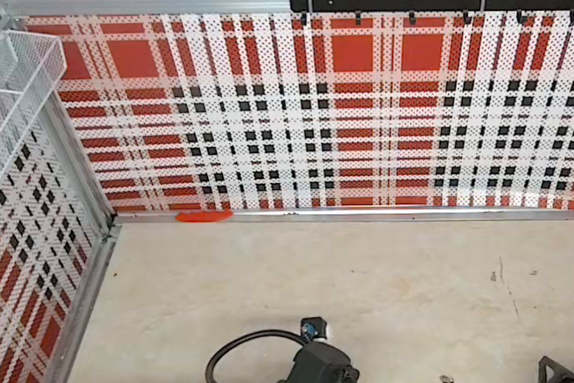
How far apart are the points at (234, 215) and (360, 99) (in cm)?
39.4
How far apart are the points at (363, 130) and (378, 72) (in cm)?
12.8
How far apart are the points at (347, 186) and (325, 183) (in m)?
0.052
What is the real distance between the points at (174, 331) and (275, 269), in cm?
21.5
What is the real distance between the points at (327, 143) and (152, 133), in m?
0.327
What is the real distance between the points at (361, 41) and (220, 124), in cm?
30.9
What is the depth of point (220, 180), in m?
1.243
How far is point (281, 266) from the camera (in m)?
1.154
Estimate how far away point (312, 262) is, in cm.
116.3
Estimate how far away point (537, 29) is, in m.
0.992
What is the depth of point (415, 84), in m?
1.076
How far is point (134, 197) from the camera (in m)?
1.267
